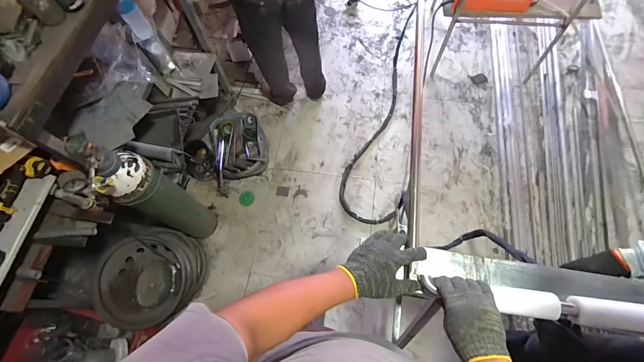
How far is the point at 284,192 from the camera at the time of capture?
1.75 meters

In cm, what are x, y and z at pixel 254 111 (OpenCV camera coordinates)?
(-43.7, -44.9, 195.8)

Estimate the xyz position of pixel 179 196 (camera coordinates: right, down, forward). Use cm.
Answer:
(-65.3, 7.3, 139.8)

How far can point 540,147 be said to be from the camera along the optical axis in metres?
1.81

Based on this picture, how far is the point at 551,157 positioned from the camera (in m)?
1.77

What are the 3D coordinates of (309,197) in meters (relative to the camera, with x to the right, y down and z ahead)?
(-0.068, 0.095, 1.728)

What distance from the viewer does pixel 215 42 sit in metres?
2.11

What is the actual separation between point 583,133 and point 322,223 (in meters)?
1.65

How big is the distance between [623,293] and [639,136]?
1.81m

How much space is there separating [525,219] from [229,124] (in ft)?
5.62

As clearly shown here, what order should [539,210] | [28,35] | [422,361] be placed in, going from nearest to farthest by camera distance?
[28,35] → [422,361] → [539,210]

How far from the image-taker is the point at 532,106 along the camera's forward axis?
1.93 m

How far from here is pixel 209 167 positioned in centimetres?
169.4

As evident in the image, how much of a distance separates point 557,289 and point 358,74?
174.6 cm

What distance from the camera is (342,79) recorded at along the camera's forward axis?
2.05 m

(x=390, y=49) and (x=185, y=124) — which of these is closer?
(x=185, y=124)

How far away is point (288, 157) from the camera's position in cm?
184.0

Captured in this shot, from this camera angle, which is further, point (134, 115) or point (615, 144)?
point (615, 144)

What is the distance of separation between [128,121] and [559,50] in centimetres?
254.7

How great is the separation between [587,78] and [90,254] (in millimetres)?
3148

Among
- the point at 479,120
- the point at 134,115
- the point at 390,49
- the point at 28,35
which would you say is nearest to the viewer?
the point at 28,35

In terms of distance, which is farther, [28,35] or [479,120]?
[479,120]

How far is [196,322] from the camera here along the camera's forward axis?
376mm
